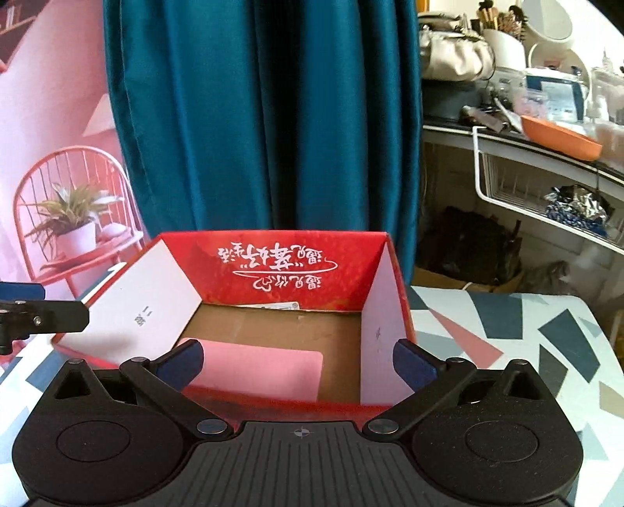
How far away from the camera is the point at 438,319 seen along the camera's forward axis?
380 mm

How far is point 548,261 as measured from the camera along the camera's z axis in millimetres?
752

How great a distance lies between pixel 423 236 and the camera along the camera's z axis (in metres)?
0.847

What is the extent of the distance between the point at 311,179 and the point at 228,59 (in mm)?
214

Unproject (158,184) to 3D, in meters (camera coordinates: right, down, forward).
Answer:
(-0.239, -0.151, 0.446)

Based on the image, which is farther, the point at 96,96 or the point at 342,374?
the point at 96,96

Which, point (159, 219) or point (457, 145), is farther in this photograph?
point (159, 219)

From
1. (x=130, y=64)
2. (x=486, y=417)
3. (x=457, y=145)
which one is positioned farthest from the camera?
(x=457, y=145)

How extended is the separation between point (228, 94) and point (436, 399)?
399 millimetres

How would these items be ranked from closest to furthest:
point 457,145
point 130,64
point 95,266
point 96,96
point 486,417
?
point 486,417 → point 130,64 → point 457,145 → point 96,96 → point 95,266

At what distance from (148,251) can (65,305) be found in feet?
0.720

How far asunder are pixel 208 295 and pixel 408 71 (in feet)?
1.501

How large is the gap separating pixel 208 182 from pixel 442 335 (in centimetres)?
40.5

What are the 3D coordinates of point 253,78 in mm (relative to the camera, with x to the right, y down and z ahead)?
(-59, -257, 322)

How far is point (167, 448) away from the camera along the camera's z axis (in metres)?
0.046

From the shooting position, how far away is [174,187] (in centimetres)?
45.1

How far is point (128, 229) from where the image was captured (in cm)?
85.2

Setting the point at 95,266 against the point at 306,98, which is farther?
the point at 95,266

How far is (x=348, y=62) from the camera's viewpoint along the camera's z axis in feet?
0.977

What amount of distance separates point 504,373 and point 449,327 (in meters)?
0.333

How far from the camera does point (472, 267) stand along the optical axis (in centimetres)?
69.2

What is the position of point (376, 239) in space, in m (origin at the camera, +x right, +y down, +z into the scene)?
(0.090, -0.037, 0.325)

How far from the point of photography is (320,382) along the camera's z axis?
29.7 centimetres
